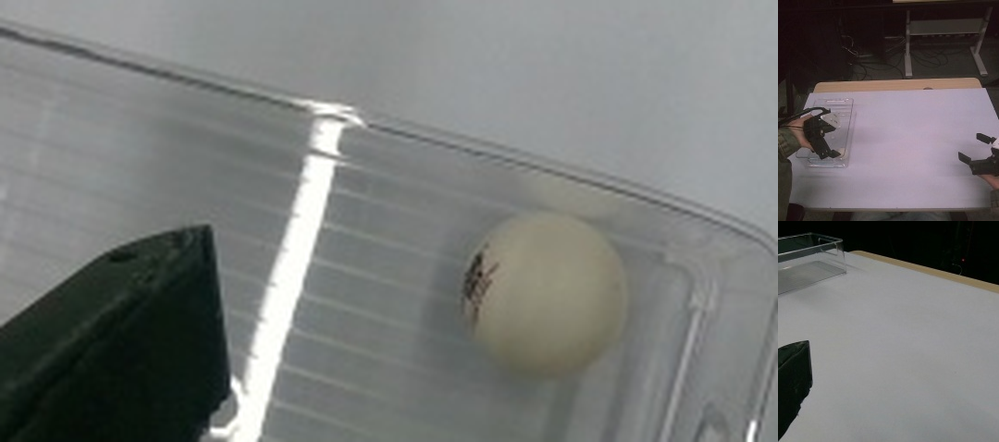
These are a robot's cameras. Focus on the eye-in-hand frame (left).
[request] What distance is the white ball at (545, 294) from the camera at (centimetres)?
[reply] Roughly 16.8 centimetres from the viewpoint.
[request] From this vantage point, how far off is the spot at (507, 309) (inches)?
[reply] About 6.7 inches.
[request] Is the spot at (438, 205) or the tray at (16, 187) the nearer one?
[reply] It looks like the spot at (438, 205) is nearer.
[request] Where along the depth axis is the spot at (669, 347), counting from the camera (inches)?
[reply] 7.9 inches, roughly.
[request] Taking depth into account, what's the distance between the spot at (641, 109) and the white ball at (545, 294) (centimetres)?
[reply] Somewhere around 7.2 centimetres.
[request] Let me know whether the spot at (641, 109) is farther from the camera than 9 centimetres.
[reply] yep
